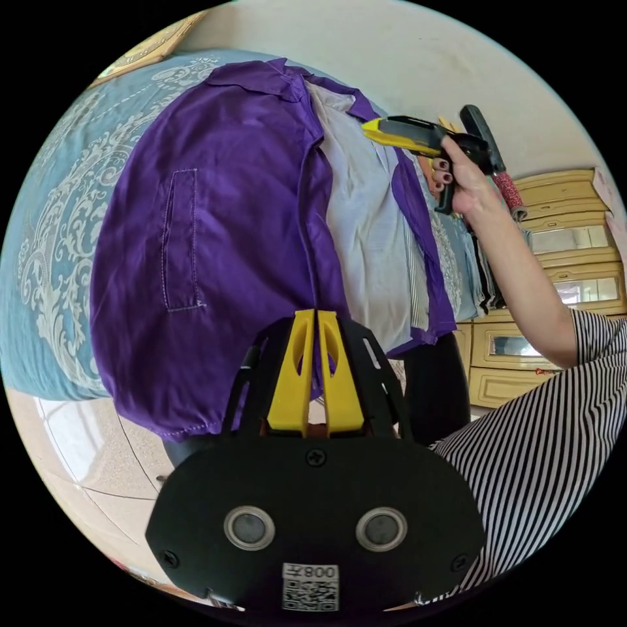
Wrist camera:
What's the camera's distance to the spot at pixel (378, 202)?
Around 35.1 cm.
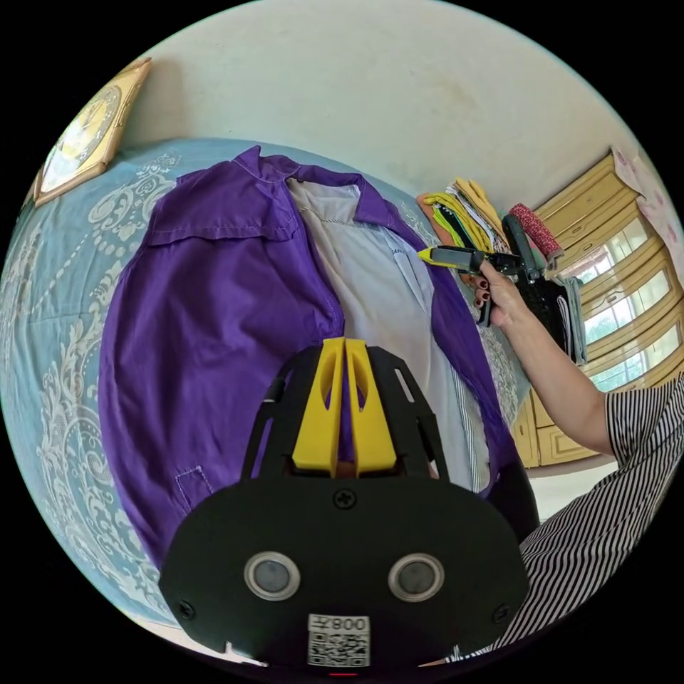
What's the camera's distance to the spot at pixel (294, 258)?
Around 29.4 cm.
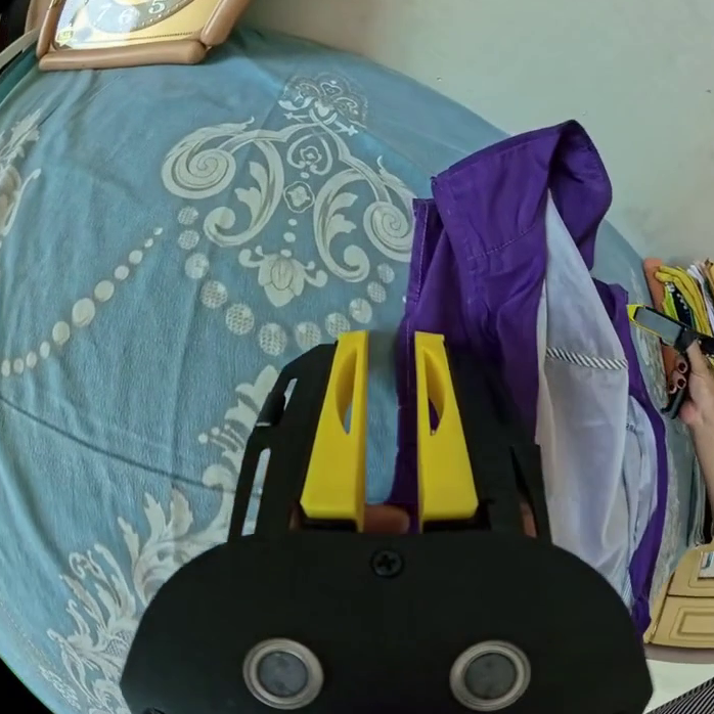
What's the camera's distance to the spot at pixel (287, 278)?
Around 22.0 cm.
